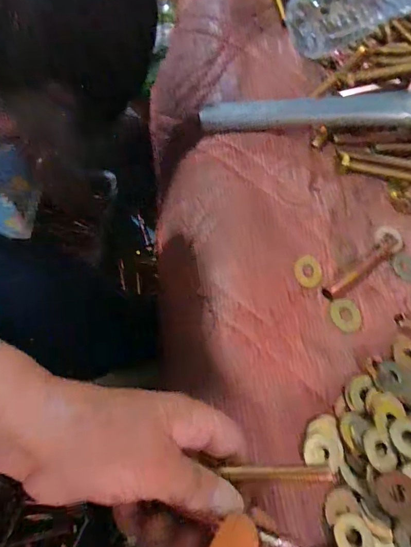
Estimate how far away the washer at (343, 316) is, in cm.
30.2
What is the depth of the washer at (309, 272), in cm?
31.1
